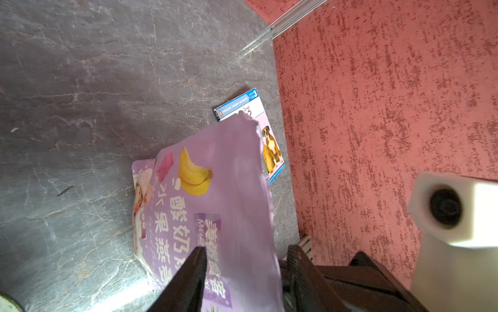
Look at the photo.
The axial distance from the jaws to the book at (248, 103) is 0.38 metres.
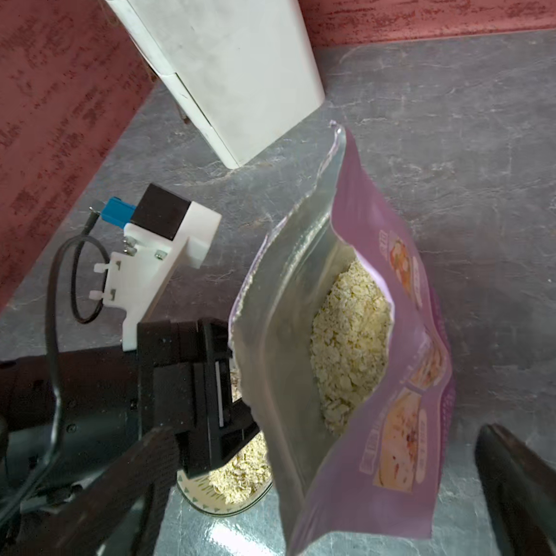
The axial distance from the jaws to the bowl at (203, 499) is 0.09 metres.
